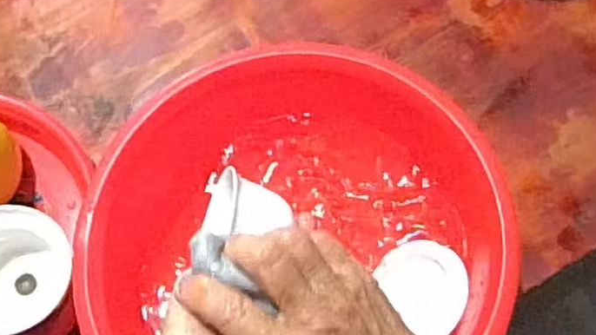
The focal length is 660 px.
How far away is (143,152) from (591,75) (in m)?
0.363

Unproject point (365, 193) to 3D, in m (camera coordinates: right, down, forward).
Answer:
(0.052, 0.020, 0.499)

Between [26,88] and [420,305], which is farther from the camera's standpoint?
[26,88]

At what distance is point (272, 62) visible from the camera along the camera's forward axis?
18.65 inches

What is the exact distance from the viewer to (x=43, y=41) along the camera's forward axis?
60.0 centimetres

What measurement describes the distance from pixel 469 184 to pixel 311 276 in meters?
0.155

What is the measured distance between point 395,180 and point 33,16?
35.7cm

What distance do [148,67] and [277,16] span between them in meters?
0.120

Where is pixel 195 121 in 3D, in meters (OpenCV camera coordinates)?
(-0.072, -0.032, 0.474)

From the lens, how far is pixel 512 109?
1.765 feet

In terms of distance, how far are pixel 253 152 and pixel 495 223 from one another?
19.2 cm

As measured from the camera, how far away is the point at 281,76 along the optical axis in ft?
1.601

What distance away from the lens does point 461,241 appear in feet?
1.480

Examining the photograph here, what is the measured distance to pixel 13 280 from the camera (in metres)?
0.489

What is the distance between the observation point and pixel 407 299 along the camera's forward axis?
45.3cm

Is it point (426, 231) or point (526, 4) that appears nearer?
point (426, 231)

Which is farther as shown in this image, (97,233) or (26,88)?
(26,88)

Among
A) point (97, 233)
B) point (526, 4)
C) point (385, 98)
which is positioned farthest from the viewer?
point (526, 4)

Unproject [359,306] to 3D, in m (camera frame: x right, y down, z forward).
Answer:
(0.032, 0.073, 0.338)

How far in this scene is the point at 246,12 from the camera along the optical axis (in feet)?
1.942

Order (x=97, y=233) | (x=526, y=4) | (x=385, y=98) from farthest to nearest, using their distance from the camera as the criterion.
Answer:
(x=526, y=4)
(x=385, y=98)
(x=97, y=233)

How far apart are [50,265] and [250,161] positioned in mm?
171

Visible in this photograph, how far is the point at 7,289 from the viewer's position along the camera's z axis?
1.581ft
